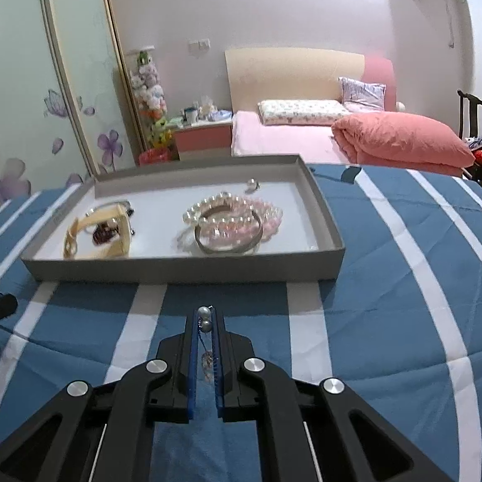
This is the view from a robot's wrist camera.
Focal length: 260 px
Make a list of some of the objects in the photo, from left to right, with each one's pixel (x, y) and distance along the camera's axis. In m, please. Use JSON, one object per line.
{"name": "silver bangle", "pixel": [241, 248], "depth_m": 0.229}
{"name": "pearl bracelet", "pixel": [243, 209], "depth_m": 0.268}
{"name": "bed", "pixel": [255, 75], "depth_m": 1.653}
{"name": "white floral pillow", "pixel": [273, 112], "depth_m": 1.510}
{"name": "gray white tray", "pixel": [308, 245], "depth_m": 0.233}
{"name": "pink quilt", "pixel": [314, 144], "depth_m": 1.216}
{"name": "white floral pillow", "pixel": [358, 96], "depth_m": 1.475}

